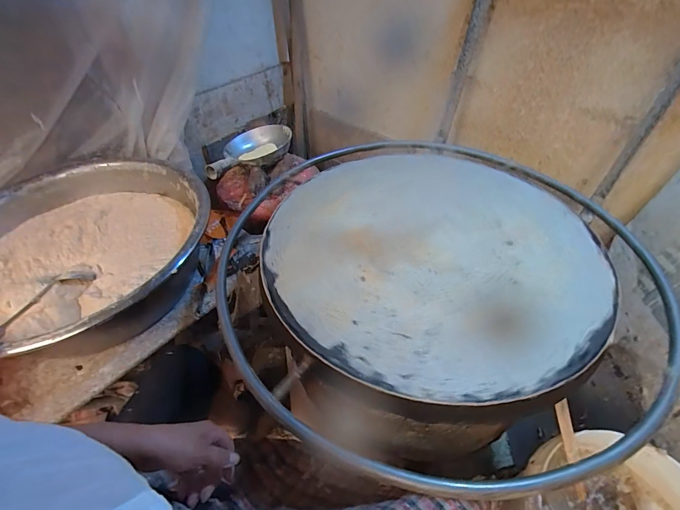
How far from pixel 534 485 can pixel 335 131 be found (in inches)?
49.94

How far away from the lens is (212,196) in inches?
43.05

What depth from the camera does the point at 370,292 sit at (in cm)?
57.1

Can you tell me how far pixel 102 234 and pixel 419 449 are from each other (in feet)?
2.92

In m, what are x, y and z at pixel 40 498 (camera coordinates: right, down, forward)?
(-0.185, 0.151, 0.208)

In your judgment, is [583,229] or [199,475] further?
[583,229]

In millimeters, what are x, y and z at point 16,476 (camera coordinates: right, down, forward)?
(-199, 136, 207)

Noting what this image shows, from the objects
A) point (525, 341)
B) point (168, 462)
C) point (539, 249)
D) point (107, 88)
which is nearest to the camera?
point (168, 462)

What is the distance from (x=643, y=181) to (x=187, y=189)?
1.14m

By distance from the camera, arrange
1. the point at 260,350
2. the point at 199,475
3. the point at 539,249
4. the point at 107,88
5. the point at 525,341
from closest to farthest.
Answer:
1. the point at 199,475
2. the point at 525,341
3. the point at 539,249
4. the point at 107,88
5. the point at 260,350

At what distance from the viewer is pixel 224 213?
101.5cm

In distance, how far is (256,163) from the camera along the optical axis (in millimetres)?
1013

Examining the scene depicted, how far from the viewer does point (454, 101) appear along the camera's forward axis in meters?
0.96

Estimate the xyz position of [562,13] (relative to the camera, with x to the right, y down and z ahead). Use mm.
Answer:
(494, -537, 747)

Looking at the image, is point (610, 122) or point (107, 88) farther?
point (107, 88)

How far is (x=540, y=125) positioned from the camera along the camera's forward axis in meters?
0.89

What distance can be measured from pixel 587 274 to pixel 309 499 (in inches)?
23.83

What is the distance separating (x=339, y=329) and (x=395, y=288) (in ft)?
0.40

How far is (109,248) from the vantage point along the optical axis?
2.728ft

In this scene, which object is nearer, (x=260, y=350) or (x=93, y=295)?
(x=93, y=295)

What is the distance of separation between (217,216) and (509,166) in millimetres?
836

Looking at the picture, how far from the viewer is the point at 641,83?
0.72m

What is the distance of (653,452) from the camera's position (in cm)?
56.0
